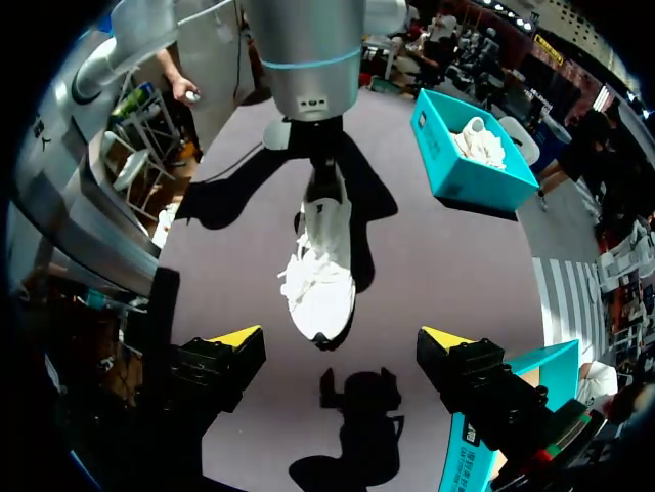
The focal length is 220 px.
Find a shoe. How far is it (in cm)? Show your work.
Location: (317, 289)
Endpoints: (313, 201), (319, 346)
Span in the image = √((319 - 313)² + (346 - 201)²) = 145 px
True span ≈ 22.0 cm
Distance = focal length · true span / span in the image = 220 · 22.0 / 145 = 33.4 cm
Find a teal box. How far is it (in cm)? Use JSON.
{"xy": [457, 178], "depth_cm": 42.4}
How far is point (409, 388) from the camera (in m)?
0.313
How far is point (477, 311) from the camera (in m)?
0.380
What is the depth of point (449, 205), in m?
0.487
